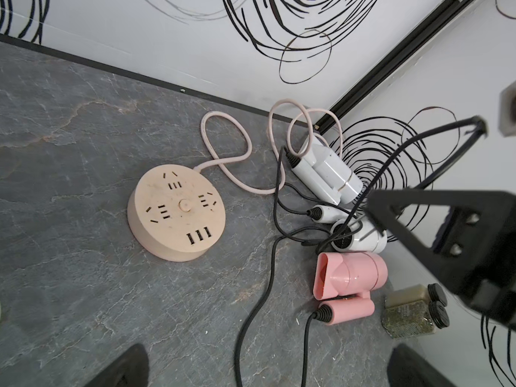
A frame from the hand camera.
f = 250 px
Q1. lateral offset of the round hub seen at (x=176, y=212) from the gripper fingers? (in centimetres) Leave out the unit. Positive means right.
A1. -10.6

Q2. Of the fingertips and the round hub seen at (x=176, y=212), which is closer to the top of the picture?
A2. the round hub seen at (x=176, y=212)

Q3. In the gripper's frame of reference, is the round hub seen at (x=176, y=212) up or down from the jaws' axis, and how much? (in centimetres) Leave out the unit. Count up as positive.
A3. -4.3

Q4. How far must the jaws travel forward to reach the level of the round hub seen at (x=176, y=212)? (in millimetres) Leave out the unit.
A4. 191

